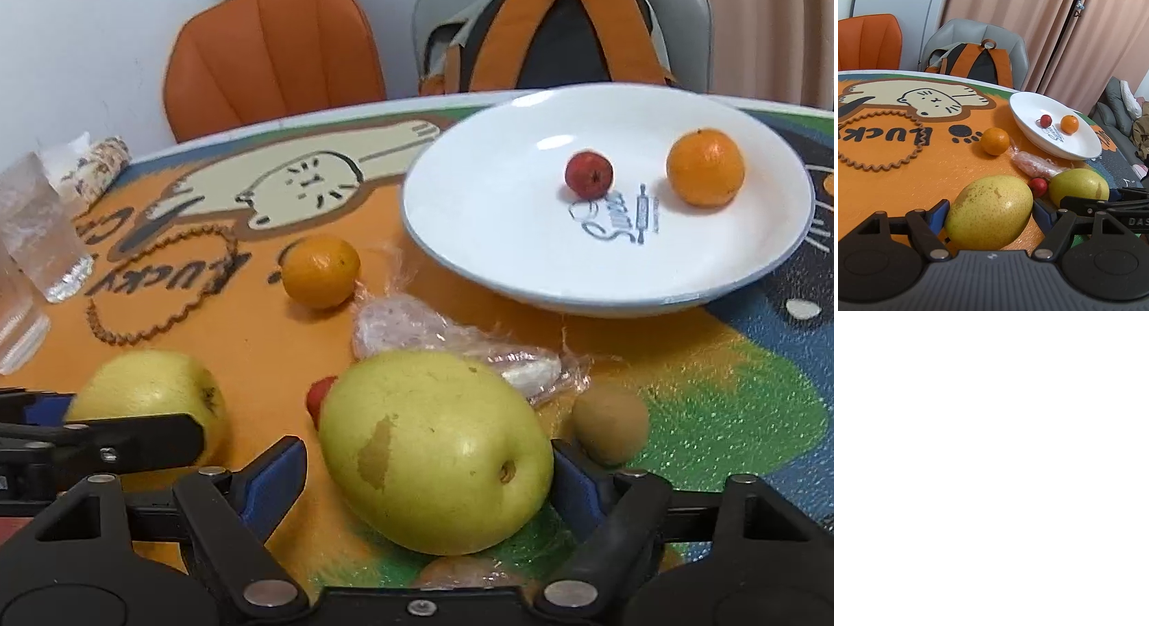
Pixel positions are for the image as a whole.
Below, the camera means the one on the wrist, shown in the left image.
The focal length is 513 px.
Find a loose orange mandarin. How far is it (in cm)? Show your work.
Pixel: (319, 272)
Endpoints: (319, 234), (319, 312)
Span in the image = 312 − 234 = 78 px
Real span ≈ 4.0 cm
Depth = focal length × real span / span in the image = 513 × 4.0 / 78 = 26.3 cm
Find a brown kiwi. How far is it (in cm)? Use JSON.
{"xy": [609, 424], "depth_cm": 15.7}
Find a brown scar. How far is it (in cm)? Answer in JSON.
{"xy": [376, 454], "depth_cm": 11.5}
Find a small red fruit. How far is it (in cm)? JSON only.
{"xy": [588, 171], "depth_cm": 25.4}
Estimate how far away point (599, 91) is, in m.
0.29
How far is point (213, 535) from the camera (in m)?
0.07
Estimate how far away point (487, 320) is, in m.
0.23
